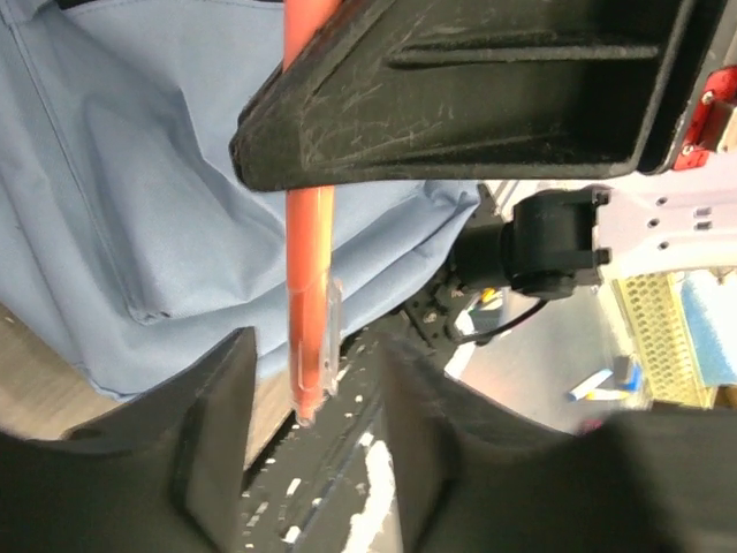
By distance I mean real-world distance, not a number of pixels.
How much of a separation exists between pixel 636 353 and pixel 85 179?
910 mm

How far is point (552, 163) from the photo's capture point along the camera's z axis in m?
0.105

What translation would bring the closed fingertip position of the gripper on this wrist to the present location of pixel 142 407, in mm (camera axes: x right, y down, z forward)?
(-24, 5, -64)

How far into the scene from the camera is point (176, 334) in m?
0.228

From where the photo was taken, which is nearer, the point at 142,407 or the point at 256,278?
the point at 142,407

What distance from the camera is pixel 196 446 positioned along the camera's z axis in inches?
3.43

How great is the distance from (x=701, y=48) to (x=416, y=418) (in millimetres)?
86

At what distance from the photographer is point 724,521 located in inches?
1.28

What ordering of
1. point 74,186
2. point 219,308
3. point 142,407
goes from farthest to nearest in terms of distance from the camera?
point 219,308
point 74,186
point 142,407

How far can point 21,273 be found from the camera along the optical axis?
0.199 meters

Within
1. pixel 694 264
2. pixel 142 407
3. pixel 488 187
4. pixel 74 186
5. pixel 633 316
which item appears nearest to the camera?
pixel 142 407

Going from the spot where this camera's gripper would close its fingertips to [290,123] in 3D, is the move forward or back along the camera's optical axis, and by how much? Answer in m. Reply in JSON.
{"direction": "back", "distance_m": 0.054}

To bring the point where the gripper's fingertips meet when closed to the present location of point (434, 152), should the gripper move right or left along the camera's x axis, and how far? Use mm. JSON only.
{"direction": "right", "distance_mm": 30}

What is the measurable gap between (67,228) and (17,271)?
0.028 metres

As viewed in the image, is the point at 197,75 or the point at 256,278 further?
the point at 256,278

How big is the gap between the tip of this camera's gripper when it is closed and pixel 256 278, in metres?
0.106

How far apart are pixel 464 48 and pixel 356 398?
0.351m

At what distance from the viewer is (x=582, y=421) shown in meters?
0.720

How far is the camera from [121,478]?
5.5 cm

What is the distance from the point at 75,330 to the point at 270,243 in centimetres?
9.6

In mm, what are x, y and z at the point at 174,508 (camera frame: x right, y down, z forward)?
(-31, 37, 76)

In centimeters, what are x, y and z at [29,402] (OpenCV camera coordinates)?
(-17.8, 6.6, 24.4)

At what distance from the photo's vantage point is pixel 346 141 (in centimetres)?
10.0

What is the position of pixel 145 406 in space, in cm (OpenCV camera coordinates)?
(-3.9, 2.3, 8.5)

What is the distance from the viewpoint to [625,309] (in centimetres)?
86.1

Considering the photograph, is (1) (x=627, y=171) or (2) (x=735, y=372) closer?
(1) (x=627, y=171)

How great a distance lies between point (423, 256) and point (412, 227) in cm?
2.1
